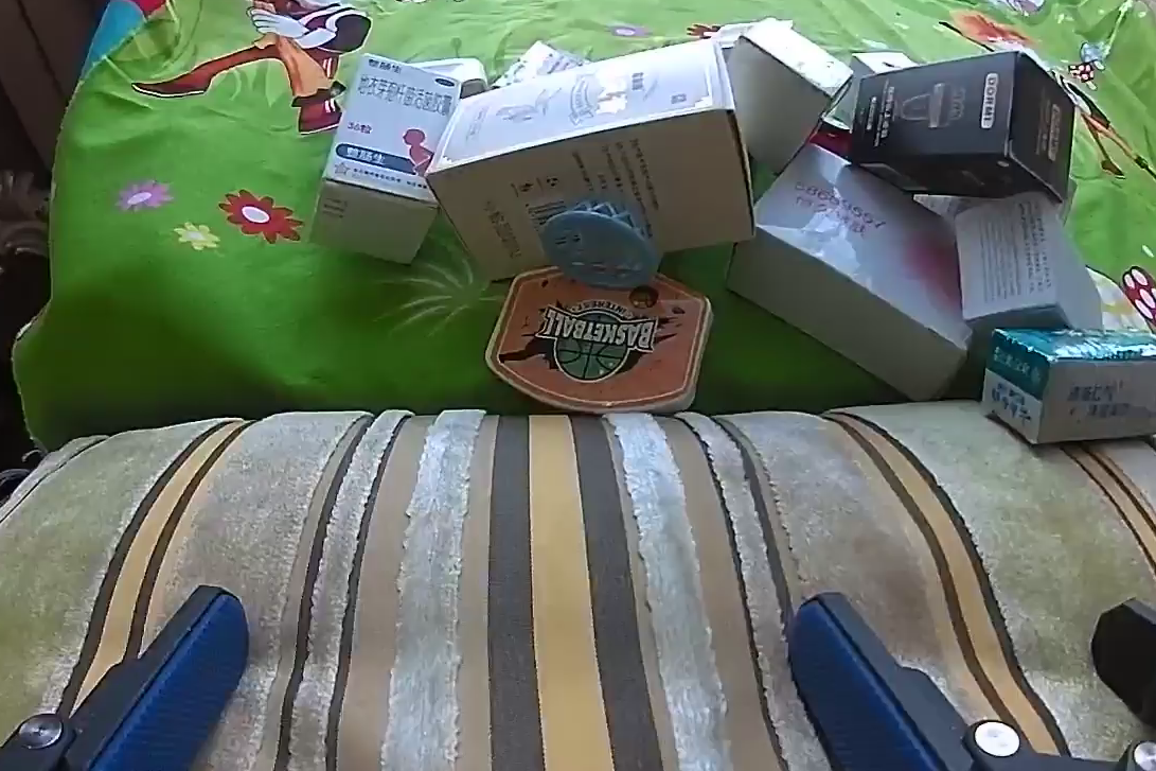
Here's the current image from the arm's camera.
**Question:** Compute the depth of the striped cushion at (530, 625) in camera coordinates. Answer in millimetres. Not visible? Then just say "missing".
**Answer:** 110 mm

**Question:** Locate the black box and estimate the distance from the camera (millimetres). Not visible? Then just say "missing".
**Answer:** (971, 126), 154 mm

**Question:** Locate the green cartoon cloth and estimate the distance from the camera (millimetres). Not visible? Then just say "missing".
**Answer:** (211, 307), 212 mm

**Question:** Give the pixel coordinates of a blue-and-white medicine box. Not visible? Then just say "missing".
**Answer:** (388, 155)

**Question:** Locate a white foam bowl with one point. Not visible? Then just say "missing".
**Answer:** missing

